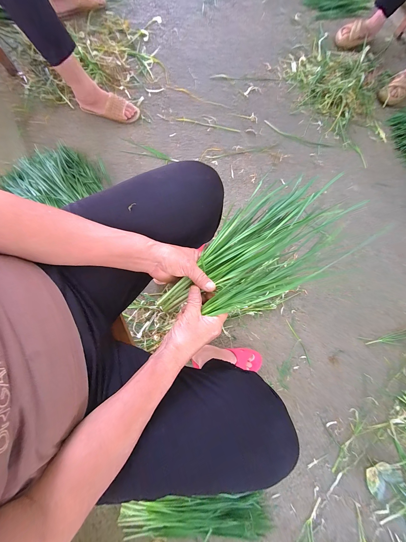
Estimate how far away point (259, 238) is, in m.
0.33
